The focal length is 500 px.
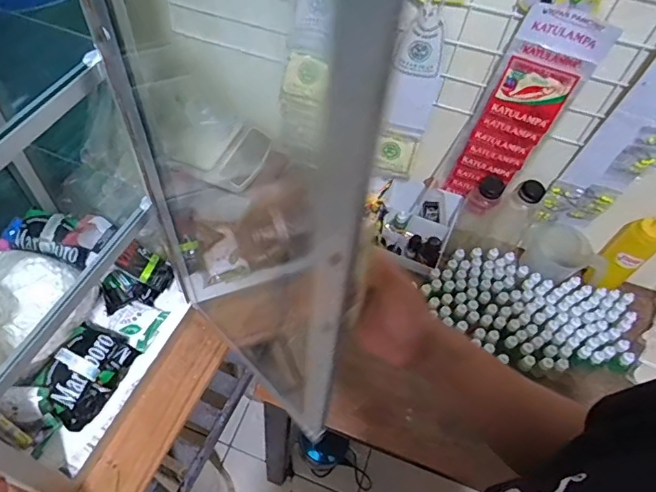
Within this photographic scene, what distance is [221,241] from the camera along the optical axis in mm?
808

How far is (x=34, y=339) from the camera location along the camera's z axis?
507mm

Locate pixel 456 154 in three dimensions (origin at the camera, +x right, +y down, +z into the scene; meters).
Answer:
(0.227, -0.163, 0.899)

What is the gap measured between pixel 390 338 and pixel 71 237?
0.49 meters

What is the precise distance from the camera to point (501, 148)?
842 millimetres

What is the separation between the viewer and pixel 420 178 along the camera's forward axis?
965 mm

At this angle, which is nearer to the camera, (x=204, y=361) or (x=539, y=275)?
(x=204, y=361)

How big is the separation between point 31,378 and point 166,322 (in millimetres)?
194

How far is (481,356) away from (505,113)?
1.537 feet

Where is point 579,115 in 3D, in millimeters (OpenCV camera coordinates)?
(374, -195, 768)

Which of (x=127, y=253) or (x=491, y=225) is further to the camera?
(x=491, y=225)

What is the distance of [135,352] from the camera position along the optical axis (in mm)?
703

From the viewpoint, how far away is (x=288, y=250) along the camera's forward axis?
0.77 metres

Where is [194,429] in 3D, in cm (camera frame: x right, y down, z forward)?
(-30.4, 41.8, 111.4)

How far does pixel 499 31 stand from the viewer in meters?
0.73

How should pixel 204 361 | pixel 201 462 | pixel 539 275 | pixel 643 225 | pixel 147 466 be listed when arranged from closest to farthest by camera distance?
1. pixel 147 466
2. pixel 204 361
3. pixel 643 225
4. pixel 539 275
5. pixel 201 462

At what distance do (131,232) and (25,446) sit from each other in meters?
0.30

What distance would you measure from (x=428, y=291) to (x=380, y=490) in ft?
2.61

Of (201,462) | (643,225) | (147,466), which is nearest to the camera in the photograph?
(147,466)

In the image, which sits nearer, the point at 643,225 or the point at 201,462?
the point at 643,225

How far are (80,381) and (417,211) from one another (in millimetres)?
678

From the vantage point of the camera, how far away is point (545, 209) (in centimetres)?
93.3

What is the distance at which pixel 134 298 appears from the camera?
28.81 inches
